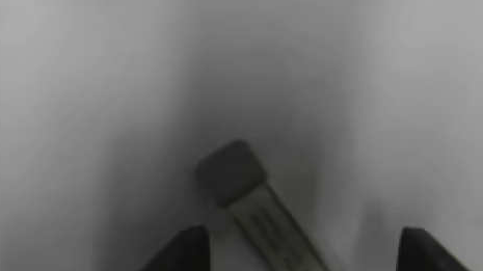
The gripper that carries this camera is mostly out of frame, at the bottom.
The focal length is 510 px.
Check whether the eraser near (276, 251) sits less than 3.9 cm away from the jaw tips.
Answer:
Yes
